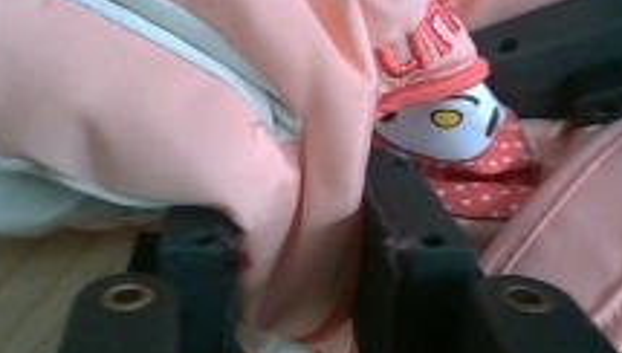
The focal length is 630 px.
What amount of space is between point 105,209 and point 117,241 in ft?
0.075

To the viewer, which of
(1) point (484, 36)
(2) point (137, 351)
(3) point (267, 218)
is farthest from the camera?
(1) point (484, 36)

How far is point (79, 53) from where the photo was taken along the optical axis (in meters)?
0.067

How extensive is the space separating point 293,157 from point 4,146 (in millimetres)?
35

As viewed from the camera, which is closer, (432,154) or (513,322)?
(513,322)

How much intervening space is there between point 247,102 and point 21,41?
26mm

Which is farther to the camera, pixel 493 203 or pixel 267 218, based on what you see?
pixel 493 203

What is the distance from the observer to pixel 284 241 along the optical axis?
0.277ft

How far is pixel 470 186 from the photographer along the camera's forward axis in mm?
105

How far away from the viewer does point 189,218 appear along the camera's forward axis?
2.96 inches

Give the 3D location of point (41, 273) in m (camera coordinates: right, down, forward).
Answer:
(-0.049, 0.018, 0.108)

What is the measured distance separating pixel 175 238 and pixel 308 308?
0.027m

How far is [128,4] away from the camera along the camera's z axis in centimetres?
6.9

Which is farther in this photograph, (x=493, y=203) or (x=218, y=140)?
(x=493, y=203)

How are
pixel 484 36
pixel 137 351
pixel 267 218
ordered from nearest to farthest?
pixel 137 351
pixel 267 218
pixel 484 36

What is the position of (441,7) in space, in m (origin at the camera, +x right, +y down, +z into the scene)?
(0.017, -0.022, 0.084)

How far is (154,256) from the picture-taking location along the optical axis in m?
0.084

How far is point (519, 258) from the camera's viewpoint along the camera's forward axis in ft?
0.292

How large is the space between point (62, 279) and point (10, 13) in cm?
6.0

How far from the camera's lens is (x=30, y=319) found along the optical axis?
0.347ft

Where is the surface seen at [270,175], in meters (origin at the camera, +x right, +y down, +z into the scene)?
(-0.005, 0.000, 0.077)

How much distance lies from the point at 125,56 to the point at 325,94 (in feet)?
0.076

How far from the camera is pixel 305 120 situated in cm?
7.6
